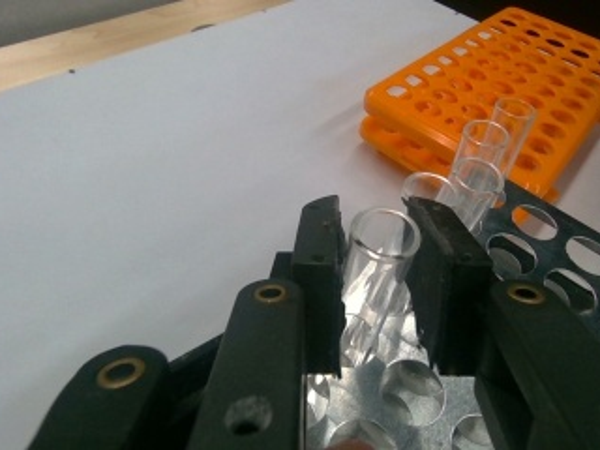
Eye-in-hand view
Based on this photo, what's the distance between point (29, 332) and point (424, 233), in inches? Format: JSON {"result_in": 7.5}
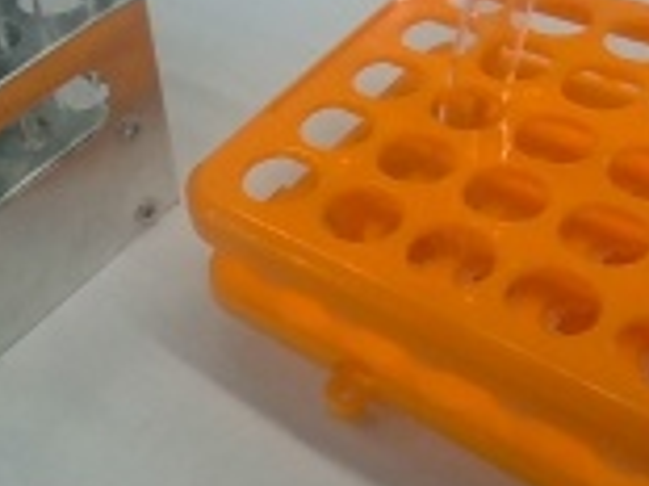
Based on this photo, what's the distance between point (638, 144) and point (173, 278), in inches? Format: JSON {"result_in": 4.9}
